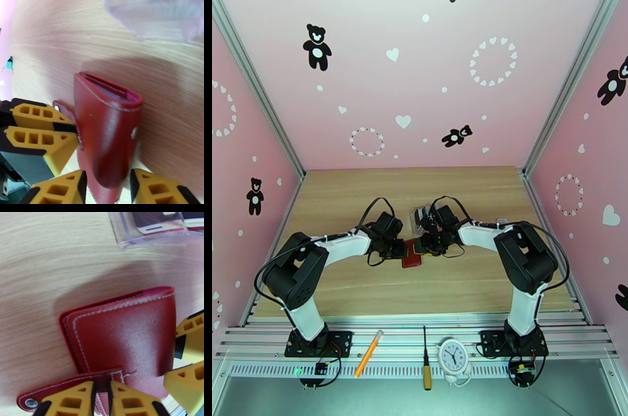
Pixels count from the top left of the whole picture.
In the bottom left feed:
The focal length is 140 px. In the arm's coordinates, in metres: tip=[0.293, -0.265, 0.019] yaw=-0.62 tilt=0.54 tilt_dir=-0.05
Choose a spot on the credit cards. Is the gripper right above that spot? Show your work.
Credit cards: at (155, 220)
Going straight down, the gripper lands at: (102, 385)
Offset right in the picture ≈ 0.033 m
Offset up in the picture ≈ 0.114 m
Picture right, in the arm's axes = (cos(yaw), sin(yaw)) = (cos(-0.62), sin(-0.62)) = (0.814, -0.581)
Picture up, in the arm's axes = (-sin(yaw), cos(yaw)) = (0.581, 0.814)
Move = offset right × picture right + offset up × picture up = 0.033 × (0.814, -0.581) + 0.114 × (0.581, 0.814) = (0.093, 0.074) m
New position = tip + move = (0.293, -0.265) + (0.093, 0.074) = (0.386, -0.191) m
Distance to move = √(0.093² + 0.074²) = 0.119 m
Lined up (within 0.02 m)? 0.119 ≥ 0.02, so no
